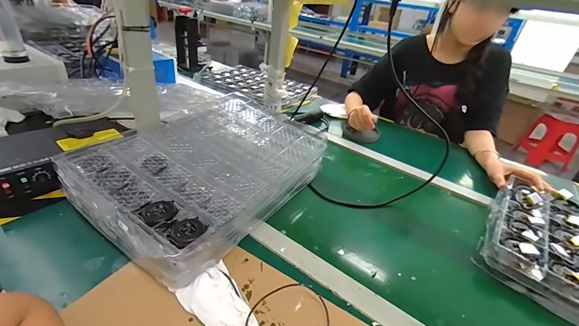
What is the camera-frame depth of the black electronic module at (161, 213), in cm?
40.7
